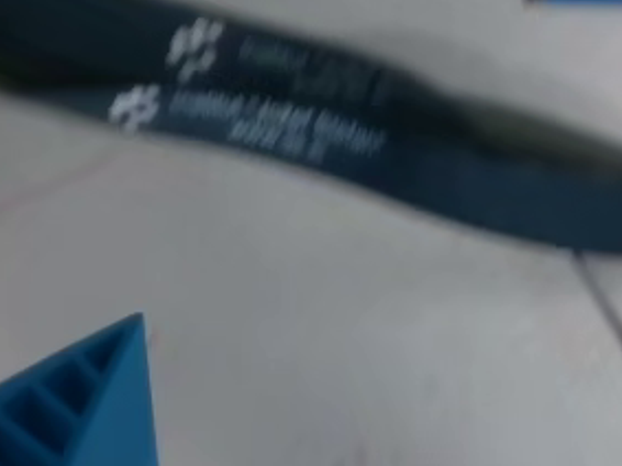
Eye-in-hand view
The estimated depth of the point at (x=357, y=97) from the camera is 0.325 m.
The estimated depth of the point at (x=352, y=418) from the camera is 0.367 m.
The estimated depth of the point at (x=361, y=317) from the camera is 0.357 m.
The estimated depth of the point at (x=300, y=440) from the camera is 0.371 m.
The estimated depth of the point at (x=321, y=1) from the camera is 0.330 m.
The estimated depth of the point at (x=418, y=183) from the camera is 0.328 m.
